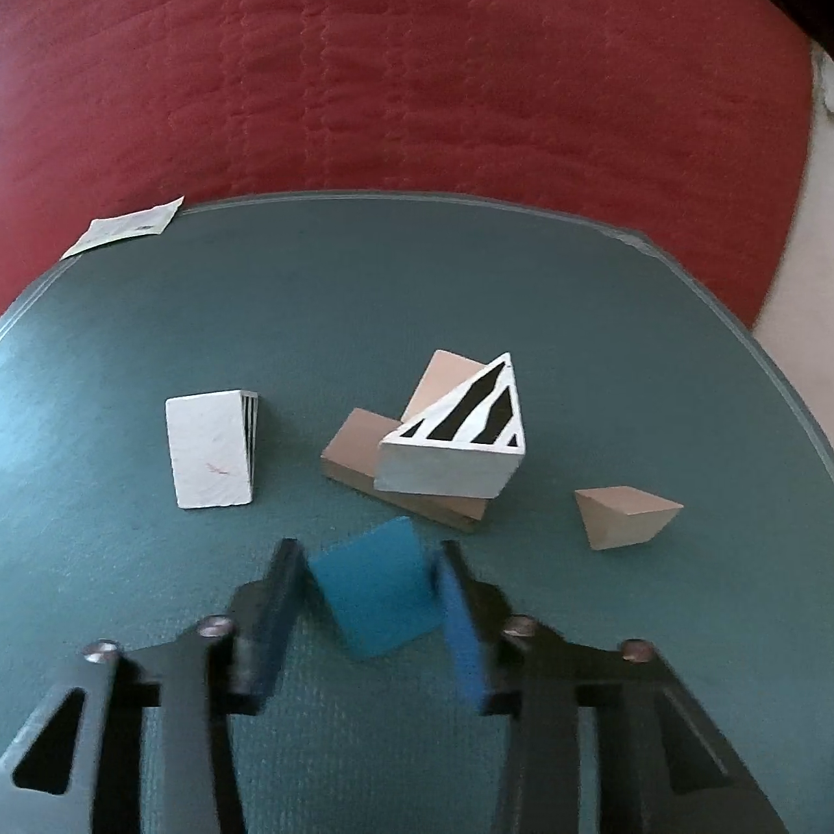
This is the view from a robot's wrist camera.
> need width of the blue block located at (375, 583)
1.3 inches.
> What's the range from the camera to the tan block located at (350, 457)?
6.3 inches.
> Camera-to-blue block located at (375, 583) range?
4.5 inches.
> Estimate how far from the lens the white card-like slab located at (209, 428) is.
6.2 inches.
